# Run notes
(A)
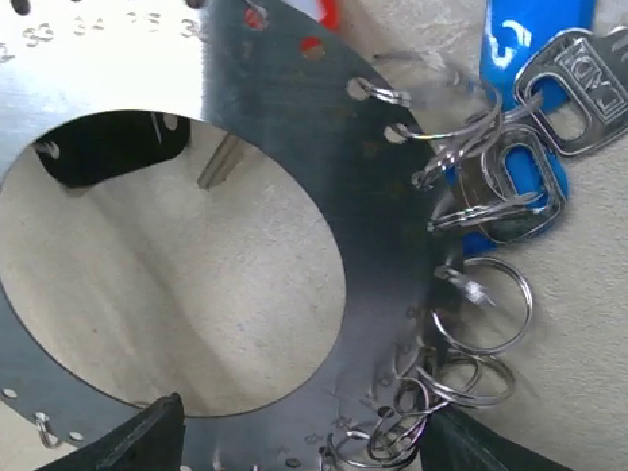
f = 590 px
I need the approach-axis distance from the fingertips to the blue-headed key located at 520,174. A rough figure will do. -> approximately 1 in
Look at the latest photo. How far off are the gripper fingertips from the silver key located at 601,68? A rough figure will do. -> approximately 4 in
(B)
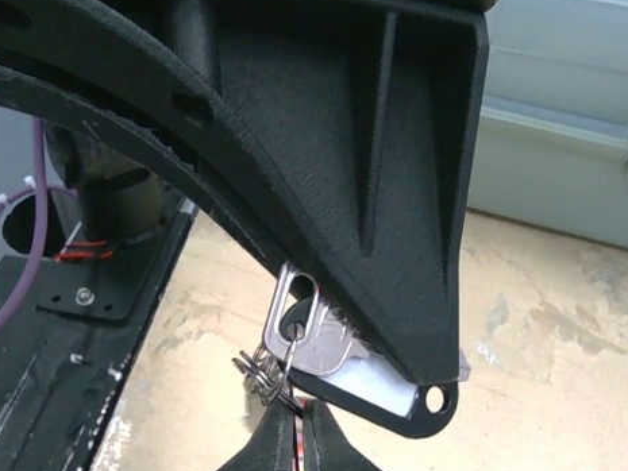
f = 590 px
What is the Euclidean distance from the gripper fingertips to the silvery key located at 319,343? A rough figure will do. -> approximately 1 in
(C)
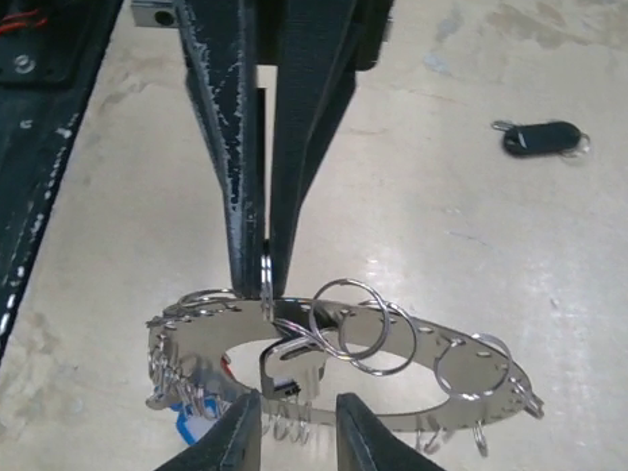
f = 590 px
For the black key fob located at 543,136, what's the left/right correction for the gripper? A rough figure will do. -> right: 6 in
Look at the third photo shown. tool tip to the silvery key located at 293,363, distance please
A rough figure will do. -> approximately 1 in
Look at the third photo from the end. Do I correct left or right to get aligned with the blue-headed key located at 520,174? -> right
